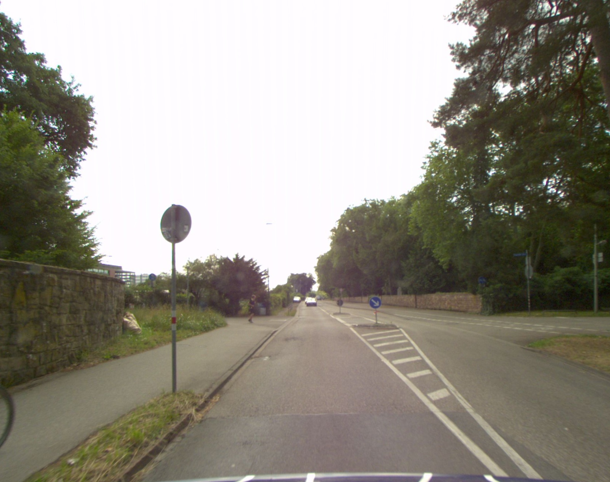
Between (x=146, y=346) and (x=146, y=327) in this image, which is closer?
(x=146, y=346)

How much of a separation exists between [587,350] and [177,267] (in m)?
26.2

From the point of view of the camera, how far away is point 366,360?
8.31 meters

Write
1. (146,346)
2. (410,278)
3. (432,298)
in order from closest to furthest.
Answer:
(146,346) → (432,298) → (410,278)

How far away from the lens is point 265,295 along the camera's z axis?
30.0m

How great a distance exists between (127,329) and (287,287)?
46.3m

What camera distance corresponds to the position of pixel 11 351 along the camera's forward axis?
17.4 ft

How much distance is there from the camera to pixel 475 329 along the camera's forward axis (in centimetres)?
1756

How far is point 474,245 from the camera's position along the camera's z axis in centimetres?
2712

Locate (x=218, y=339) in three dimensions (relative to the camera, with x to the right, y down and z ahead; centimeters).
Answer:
(-326, 370, 1265)

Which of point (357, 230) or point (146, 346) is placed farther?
point (357, 230)

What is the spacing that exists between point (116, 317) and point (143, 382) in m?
4.33

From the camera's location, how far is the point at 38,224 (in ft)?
46.3

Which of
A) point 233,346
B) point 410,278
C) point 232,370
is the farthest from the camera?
point 410,278

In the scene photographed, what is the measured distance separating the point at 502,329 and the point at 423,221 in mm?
17579

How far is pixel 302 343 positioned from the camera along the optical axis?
1177 centimetres

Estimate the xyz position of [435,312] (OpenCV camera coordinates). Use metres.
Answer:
(12.46, 6.79, 32.06)

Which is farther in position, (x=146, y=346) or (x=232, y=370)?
(x=146, y=346)

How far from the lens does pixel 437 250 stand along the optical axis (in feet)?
122

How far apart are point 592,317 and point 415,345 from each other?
16496 millimetres

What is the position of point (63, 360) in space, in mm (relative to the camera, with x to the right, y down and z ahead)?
(-4785, 2371, 6640)

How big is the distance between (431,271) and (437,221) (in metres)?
5.45

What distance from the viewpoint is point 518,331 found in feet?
52.9
